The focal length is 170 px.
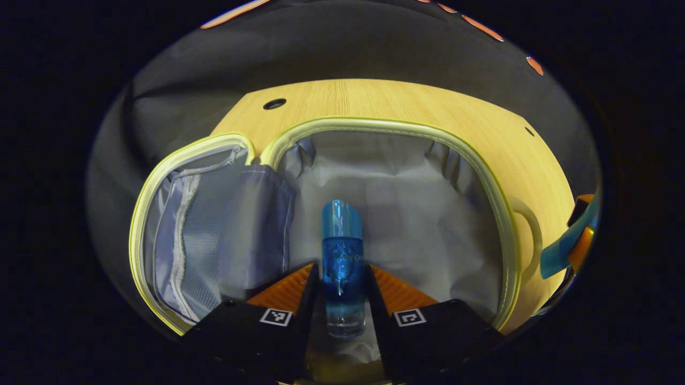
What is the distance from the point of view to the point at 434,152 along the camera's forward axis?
17.2cm

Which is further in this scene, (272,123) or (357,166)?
(272,123)

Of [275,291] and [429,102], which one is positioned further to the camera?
[429,102]

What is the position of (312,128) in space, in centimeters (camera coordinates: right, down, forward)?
(-3.1, -8.4, 16.9)

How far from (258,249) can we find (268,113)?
357 mm

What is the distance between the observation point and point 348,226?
0.146 meters

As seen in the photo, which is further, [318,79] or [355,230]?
[318,79]

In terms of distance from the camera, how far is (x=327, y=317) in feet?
0.367

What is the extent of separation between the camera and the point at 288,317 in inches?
2.43

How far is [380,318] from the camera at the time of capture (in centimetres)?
6.9

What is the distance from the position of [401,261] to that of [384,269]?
0.020 m

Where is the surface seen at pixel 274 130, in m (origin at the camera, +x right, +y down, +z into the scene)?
(-0.130, -0.146, 0.293)

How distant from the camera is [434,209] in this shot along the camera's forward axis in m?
0.175

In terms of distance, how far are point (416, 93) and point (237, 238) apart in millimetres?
504

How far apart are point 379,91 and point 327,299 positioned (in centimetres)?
47.6

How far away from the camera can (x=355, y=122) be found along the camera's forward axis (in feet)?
0.546

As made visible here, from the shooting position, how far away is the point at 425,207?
0.179 m
